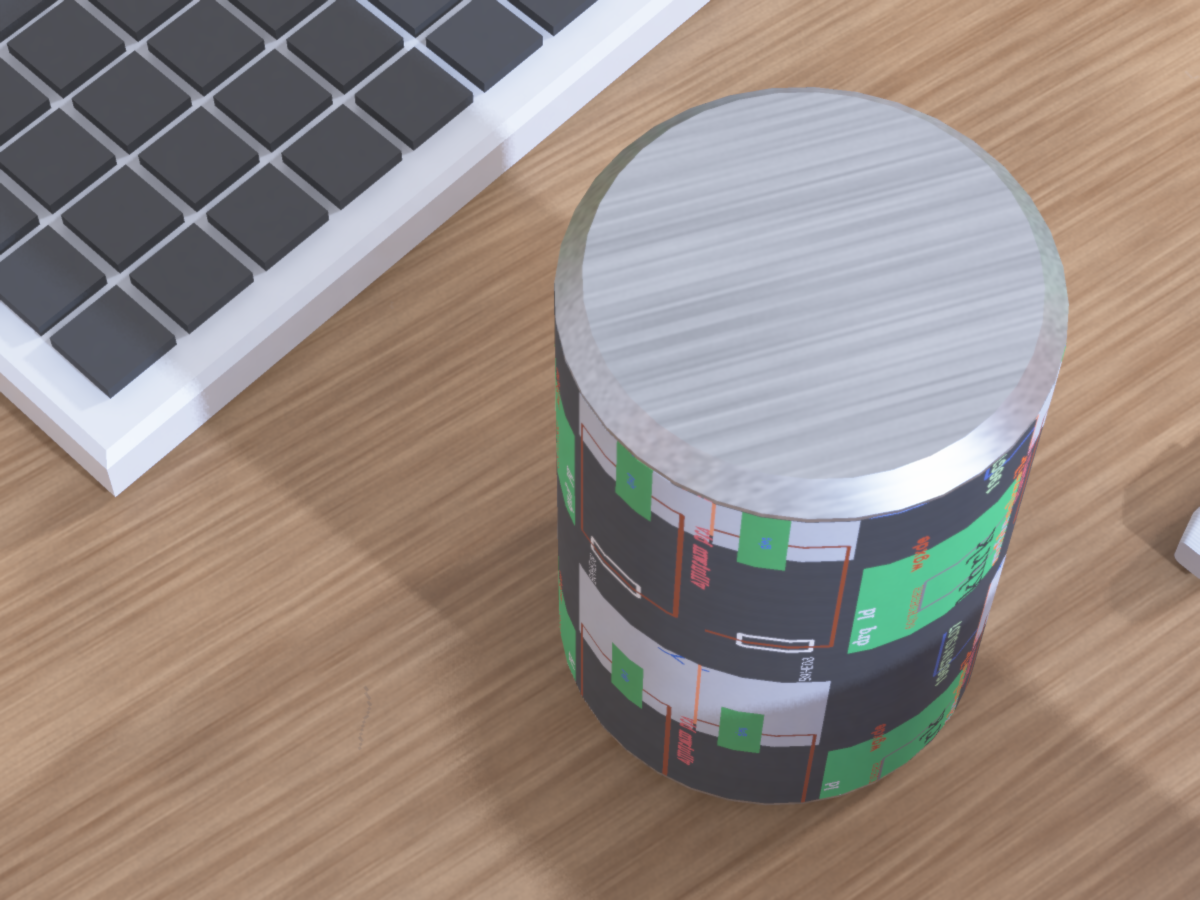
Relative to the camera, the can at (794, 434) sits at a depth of 379 mm.
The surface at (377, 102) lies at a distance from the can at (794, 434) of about 172 mm.
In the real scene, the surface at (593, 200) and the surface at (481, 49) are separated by 137 mm, point to point.
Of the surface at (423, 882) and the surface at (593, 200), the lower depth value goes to the surface at (593, 200).
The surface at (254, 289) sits 505 mm from the camera.
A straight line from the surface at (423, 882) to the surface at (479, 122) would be 149 mm long.
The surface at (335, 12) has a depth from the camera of 533 mm.
